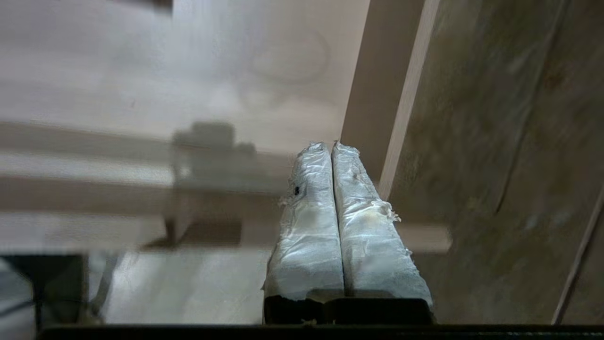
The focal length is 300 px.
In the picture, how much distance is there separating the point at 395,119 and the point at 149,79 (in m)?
0.277

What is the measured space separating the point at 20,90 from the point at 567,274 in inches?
21.44

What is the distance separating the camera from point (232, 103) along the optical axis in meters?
0.375

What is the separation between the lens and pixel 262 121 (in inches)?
15.50

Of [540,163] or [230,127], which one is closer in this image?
[540,163]

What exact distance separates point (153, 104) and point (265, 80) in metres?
0.134

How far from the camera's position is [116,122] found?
339mm

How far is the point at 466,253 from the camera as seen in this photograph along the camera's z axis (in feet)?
1.206

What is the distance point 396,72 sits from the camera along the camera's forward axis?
0.334 m

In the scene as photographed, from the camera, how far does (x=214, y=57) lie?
355 millimetres

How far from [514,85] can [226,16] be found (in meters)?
0.330

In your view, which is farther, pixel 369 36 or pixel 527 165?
pixel 369 36

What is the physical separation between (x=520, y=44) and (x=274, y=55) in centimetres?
27.6

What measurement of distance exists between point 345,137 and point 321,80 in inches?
3.32

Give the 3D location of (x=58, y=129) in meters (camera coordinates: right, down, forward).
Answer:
(-0.260, -0.044, 0.318)

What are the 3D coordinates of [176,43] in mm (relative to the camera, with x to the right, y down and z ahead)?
(-143, -143, 338)

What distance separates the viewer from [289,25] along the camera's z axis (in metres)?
0.371

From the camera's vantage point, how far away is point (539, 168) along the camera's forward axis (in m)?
0.299

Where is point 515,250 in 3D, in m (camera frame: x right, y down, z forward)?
(0.220, 0.083, 0.314)

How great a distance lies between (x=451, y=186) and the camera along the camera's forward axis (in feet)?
1.305
